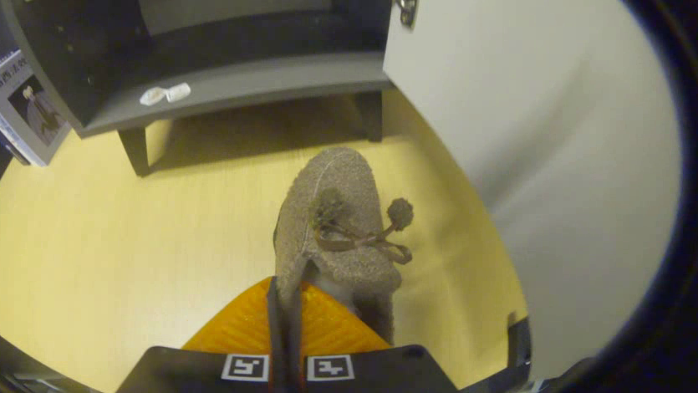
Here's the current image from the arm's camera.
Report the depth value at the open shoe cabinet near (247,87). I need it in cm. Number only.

23.2

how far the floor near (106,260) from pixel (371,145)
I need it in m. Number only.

0.386

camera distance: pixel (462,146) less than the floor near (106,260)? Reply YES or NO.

YES

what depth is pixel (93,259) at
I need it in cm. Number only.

22.2

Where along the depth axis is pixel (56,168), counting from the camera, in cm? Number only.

28.3

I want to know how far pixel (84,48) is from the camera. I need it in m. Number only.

0.150

